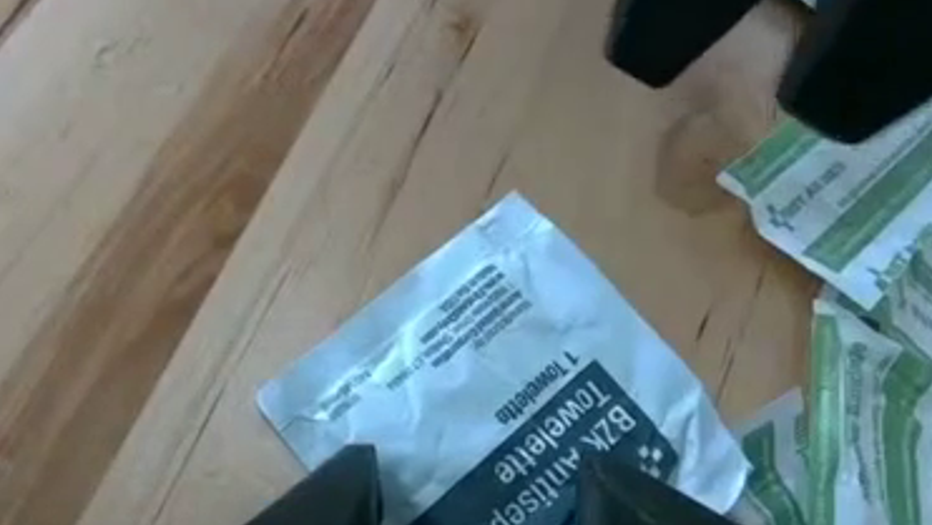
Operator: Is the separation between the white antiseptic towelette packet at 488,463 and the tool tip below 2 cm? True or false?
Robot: True
